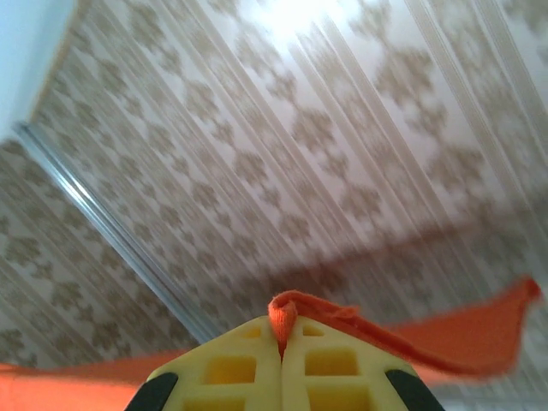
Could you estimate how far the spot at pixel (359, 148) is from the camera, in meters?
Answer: 0.467
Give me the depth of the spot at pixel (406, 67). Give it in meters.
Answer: 0.385
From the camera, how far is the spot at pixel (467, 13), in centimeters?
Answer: 33.4
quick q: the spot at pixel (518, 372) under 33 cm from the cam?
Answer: no
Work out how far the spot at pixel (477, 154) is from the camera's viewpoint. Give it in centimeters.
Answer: 40.2
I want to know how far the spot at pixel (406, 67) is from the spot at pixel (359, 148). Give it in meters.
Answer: 0.120
